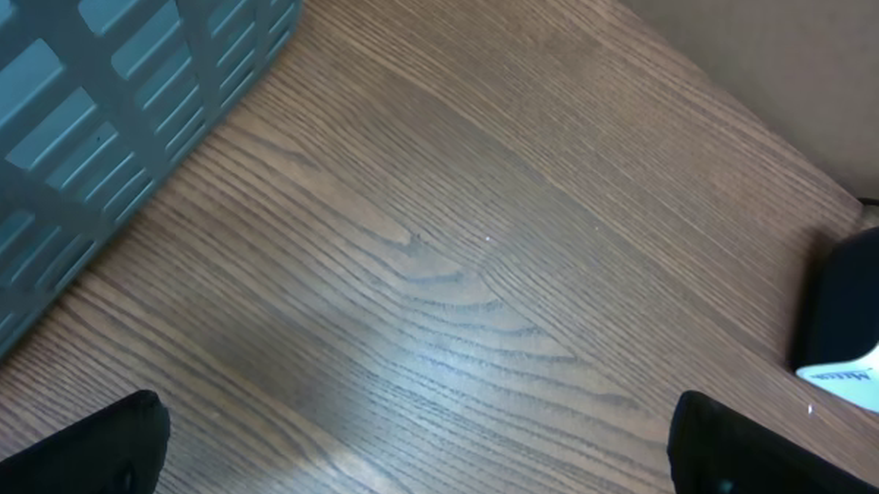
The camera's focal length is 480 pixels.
vertical gripper-frame offset to the large grey plastic basket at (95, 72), in millimeters? Number only. Use signs: + is up.
Answer:
59
Which direction, left or right, aligns the end effector with the large grey plastic basket?
Answer:
left
Distance from the jaw tips to the large grey plastic basket along the approach axis, in millimeters? Number only.
Answer:
64
